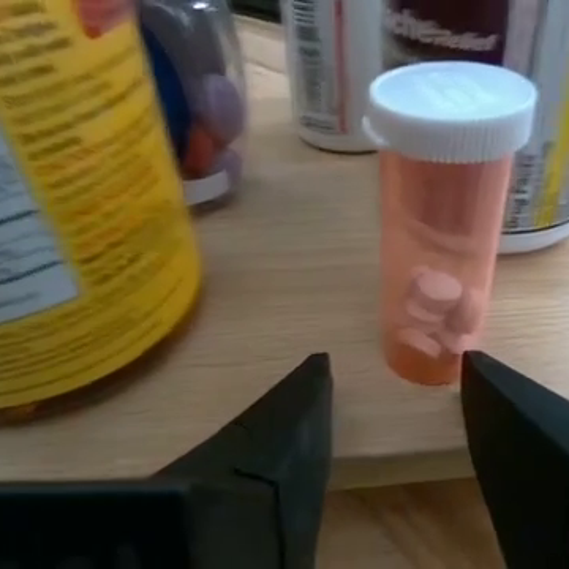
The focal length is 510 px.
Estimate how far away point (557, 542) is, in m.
0.065
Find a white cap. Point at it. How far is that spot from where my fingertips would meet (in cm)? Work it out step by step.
Where the fingertips would meet: at (404, 371), depth ≈ 10.9 cm
White cap: at (451, 108), depth ≈ 8.0 cm
Forward = object depth − fingertip depth = 8.0 − 10.9 = -2.9 cm
Right of the fingertips ≈ 0.5 cm
Down from the fingertips ≈ -4.6 cm
Distance = √(forward² + right² + down²) = √((-2.9)² + 0.5² + (-4.6)²) = 5.5 cm
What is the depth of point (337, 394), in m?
0.116
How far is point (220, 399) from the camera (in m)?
0.115
